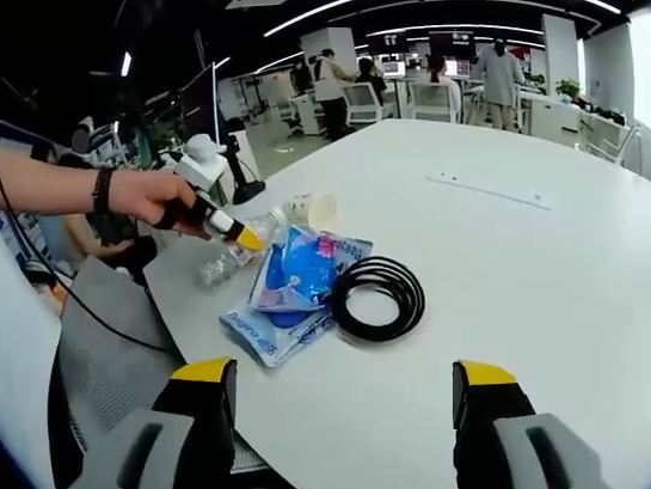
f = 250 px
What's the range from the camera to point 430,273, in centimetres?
31.8 centimetres
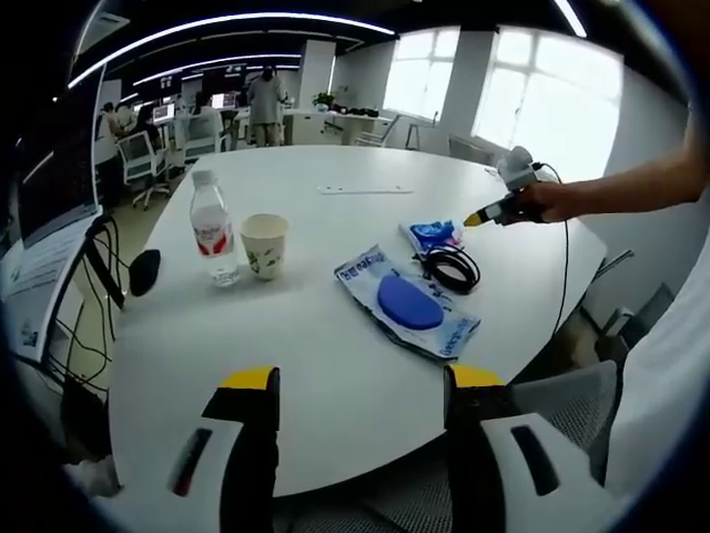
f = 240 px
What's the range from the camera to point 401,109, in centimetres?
372.4 centimetres
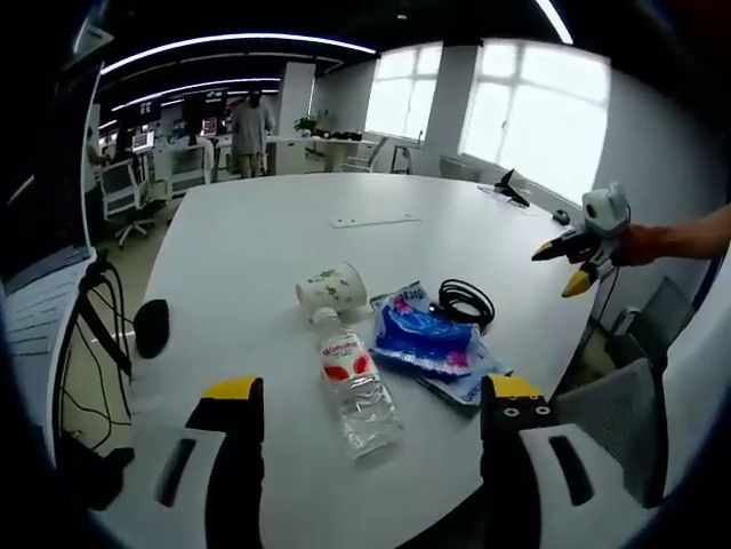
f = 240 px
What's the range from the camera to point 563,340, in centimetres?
35.9 centimetres
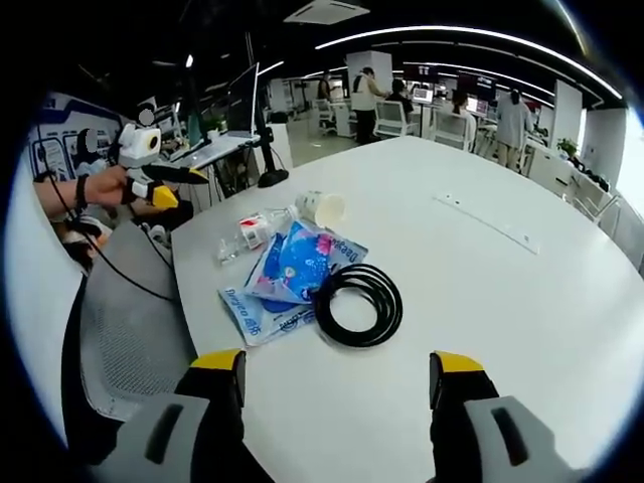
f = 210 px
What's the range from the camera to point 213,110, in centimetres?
348.5 centimetres
